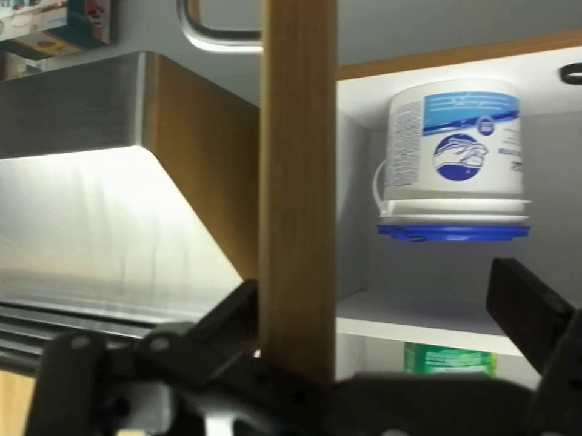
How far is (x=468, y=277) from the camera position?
53.6 cm

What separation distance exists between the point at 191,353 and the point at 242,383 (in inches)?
0.67

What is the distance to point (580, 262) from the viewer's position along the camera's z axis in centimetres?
46.0

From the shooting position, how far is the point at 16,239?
1.693ft

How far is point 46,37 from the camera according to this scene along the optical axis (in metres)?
1.036

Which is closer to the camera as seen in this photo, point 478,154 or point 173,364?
point 173,364

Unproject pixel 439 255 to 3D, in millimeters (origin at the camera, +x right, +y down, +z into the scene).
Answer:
(183, 47, 554)

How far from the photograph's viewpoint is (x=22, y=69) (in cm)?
120.7

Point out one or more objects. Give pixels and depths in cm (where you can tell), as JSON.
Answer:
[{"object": "white shelf", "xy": [538, 91]}, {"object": "cabinet door", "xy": [299, 182]}, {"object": "white tub", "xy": [453, 164], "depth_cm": 43.7}, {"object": "steel range hood", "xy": [40, 199], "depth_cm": 43.1}, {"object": "box", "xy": [46, 24], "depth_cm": 100.6}, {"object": "bent metal handle", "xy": [220, 39], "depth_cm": 40.4}]

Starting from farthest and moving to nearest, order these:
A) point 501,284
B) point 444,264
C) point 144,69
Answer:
point 444,264 → point 144,69 → point 501,284

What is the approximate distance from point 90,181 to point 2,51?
44.47 inches

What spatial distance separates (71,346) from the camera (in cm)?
9.9

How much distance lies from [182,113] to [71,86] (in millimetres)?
99

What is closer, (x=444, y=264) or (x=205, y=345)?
(x=205, y=345)

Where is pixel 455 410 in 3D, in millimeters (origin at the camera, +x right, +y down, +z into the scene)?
(32, 37, 87)

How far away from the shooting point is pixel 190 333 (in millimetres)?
111

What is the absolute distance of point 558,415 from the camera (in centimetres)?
7.6

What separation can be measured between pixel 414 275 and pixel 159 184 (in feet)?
1.154
